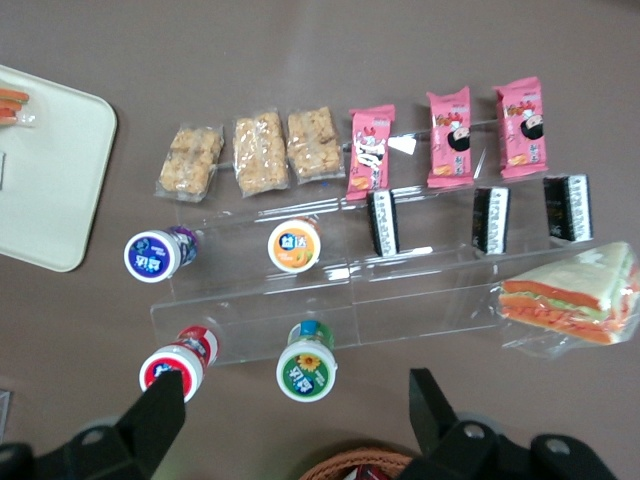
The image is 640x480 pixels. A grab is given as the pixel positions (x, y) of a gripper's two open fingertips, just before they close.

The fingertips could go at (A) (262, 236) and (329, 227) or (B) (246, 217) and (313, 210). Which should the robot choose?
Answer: A

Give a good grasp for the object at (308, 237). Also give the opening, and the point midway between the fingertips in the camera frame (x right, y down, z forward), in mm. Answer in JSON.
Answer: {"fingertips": [[270, 222], [324, 263]], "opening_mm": 75, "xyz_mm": [-30, 3, 434]}

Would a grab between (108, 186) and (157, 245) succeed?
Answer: No

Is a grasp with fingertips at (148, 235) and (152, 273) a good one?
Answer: No

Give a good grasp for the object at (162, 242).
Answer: [[150, 221], [173, 284]]

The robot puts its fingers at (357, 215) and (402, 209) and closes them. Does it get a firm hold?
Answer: Yes

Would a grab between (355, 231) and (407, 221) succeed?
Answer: Yes

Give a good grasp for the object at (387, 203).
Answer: [[360, 225], [402, 218]]

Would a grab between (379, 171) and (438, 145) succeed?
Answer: No

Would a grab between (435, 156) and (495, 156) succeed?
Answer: No

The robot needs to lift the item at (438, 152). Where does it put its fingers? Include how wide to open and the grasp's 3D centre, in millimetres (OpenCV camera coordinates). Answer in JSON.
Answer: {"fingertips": [[414, 142], [474, 144]], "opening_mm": 81, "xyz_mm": [163, -131, 520]}

